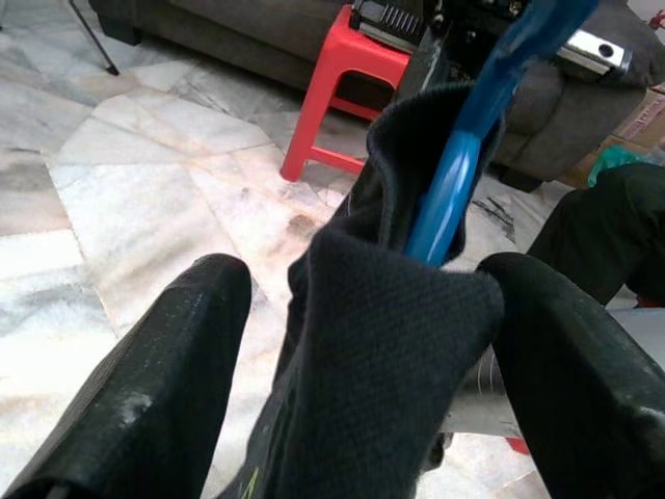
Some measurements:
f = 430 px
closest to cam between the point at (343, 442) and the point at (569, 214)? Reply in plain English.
It looks like the point at (343, 442) is nearer.
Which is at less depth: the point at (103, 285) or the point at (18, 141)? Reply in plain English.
The point at (103, 285) is closer to the camera.
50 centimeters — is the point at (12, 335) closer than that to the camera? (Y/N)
N
